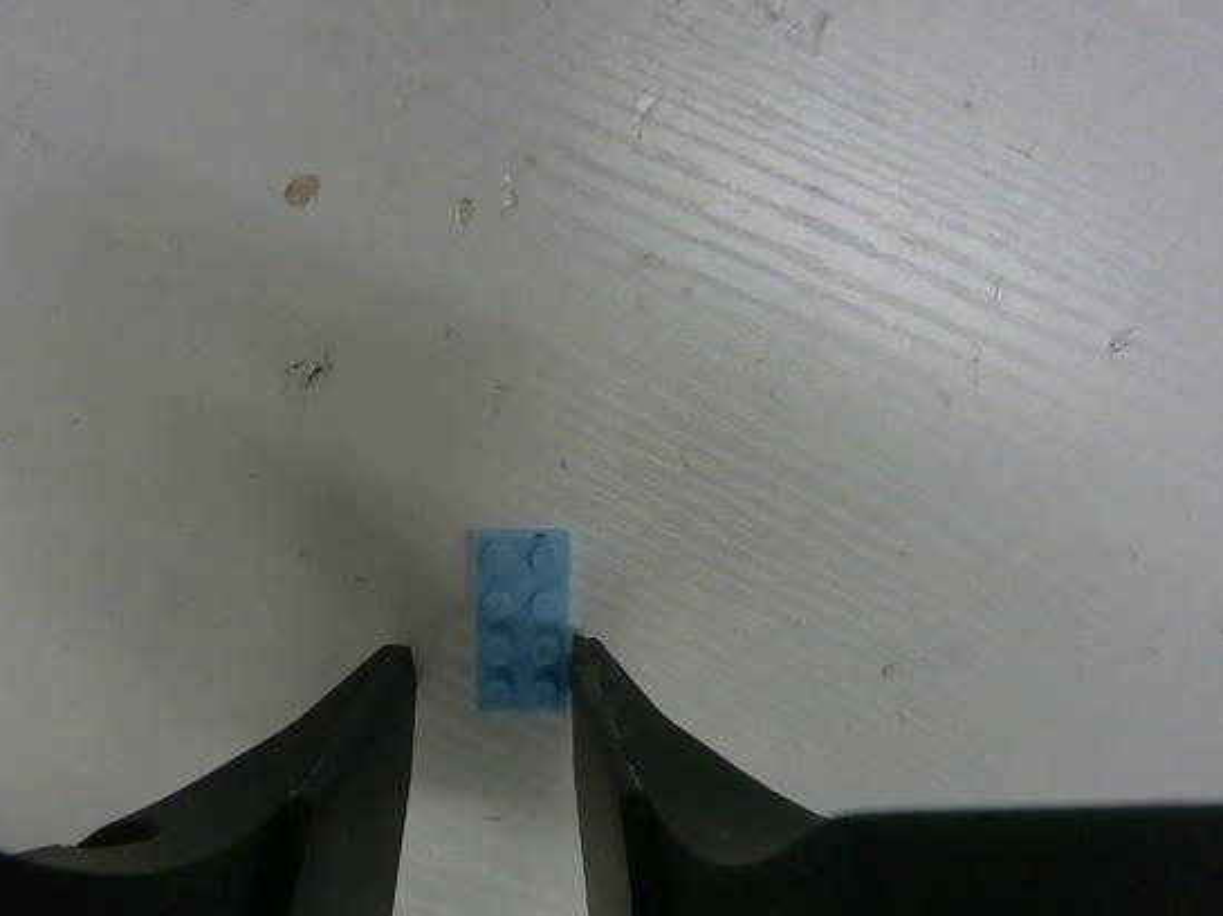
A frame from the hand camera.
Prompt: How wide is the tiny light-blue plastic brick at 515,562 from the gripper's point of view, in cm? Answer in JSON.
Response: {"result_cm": 1.6}

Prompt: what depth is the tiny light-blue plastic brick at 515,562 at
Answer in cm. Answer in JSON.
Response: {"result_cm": 14.7}

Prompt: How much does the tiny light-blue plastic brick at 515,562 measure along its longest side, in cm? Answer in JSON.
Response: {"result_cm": 3.2}

